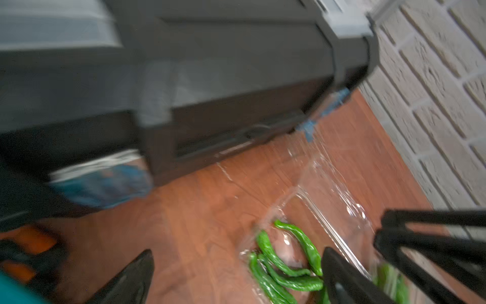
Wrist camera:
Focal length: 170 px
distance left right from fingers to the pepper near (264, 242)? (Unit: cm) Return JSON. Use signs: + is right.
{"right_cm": 3.6}
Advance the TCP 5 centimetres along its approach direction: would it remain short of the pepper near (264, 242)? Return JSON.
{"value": true}
